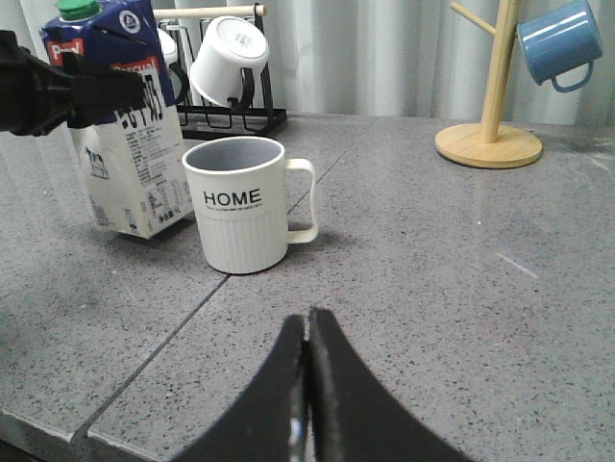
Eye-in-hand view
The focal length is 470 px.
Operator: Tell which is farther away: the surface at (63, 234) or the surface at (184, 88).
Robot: The surface at (184, 88), by depth.
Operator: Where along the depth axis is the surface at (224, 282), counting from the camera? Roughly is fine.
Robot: I'd say 15 inches.
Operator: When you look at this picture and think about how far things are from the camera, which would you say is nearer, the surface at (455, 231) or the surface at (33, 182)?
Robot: Looks like the surface at (455, 231).
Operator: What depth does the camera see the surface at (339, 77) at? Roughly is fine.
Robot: Somewhere near 31 inches.
